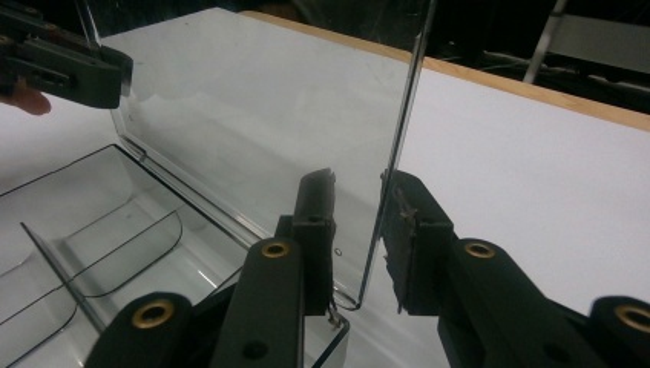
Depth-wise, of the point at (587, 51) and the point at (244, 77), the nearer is the point at (244, 77).
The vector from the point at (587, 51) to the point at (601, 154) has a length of 1.419 m.
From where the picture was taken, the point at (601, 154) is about 0.265 m away.
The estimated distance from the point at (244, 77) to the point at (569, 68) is 2.067 m.
